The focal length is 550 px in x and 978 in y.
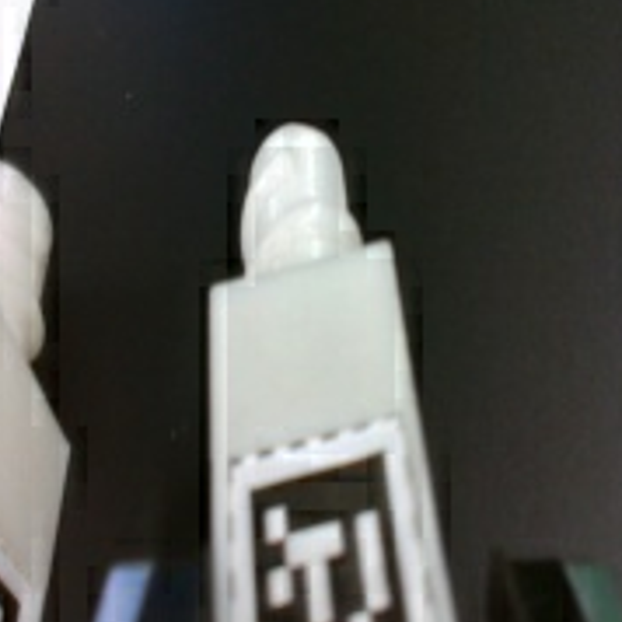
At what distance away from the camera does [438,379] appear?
0.382ft

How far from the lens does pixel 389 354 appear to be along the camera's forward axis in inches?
3.39

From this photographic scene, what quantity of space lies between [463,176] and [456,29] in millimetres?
33

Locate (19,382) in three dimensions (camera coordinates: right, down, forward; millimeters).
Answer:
(-53, 7, 101)

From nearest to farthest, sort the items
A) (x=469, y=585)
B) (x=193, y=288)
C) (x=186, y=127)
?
(x=469, y=585) → (x=193, y=288) → (x=186, y=127)

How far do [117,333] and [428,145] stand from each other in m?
0.08

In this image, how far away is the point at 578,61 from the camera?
14.7 cm

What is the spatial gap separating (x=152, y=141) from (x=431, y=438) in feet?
0.29

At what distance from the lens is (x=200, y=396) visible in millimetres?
120

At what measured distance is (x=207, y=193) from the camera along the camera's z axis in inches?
5.57

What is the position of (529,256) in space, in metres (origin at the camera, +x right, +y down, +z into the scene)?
(0.050, -0.007, 0.125)

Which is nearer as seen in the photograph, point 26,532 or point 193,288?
point 26,532

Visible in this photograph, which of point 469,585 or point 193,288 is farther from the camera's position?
point 193,288

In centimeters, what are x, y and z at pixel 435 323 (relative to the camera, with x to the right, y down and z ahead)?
(2.7, 0.2, 12.2)

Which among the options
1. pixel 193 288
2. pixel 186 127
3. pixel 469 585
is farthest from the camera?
pixel 186 127

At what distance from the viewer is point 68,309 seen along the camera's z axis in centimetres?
13.2

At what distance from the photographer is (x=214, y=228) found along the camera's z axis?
0.450 ft

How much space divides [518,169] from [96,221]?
0.11 meters

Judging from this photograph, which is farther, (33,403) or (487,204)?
(487,204)

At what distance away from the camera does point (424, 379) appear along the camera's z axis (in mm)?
117

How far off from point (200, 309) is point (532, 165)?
3.25 inches

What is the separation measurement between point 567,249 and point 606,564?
0.04 m

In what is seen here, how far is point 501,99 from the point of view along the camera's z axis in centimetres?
14.4
